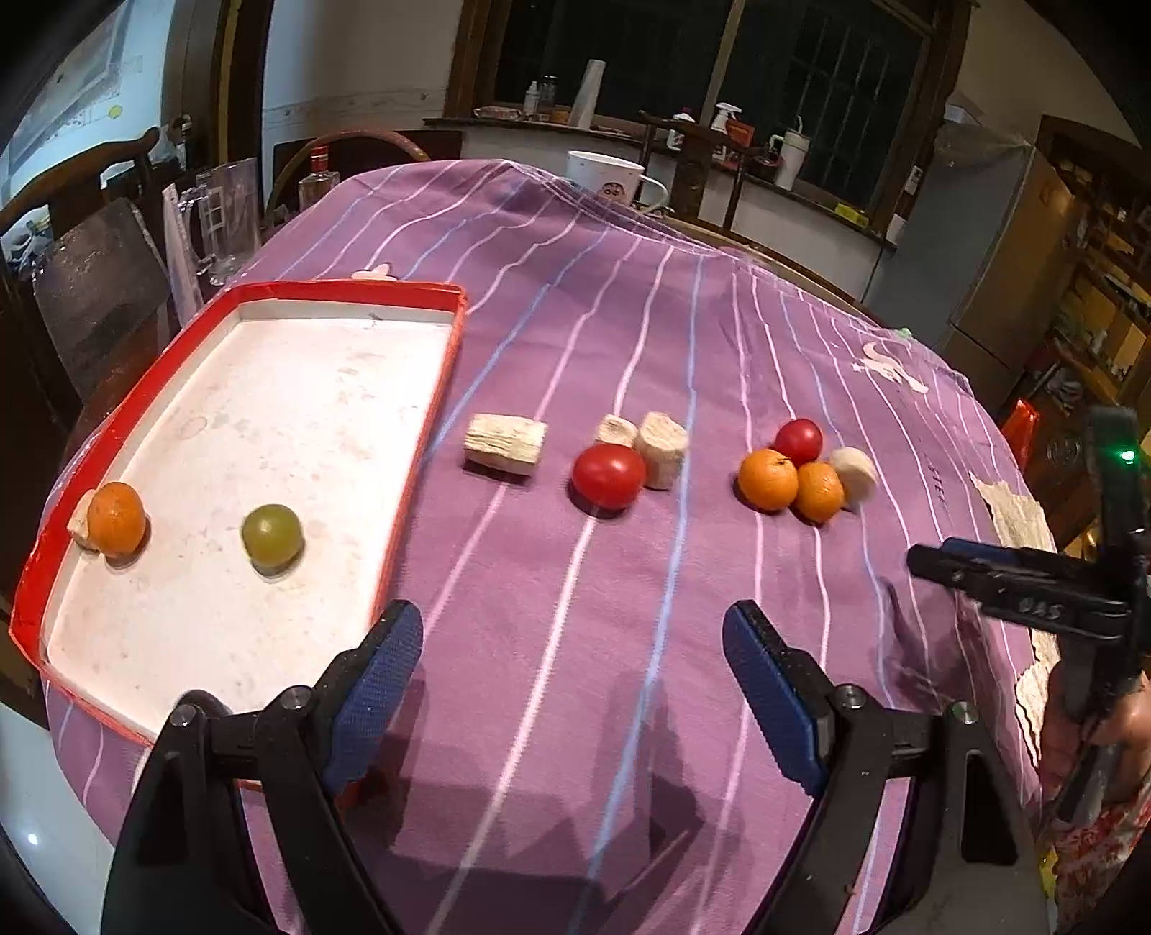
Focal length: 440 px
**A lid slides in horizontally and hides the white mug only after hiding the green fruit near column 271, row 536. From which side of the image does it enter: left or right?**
left

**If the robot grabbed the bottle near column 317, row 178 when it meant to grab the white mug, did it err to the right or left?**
left

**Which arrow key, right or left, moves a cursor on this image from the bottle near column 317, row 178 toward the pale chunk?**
right

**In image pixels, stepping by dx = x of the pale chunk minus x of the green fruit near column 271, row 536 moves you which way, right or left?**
right

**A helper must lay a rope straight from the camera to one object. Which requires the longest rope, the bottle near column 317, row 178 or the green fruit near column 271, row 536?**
the bottle

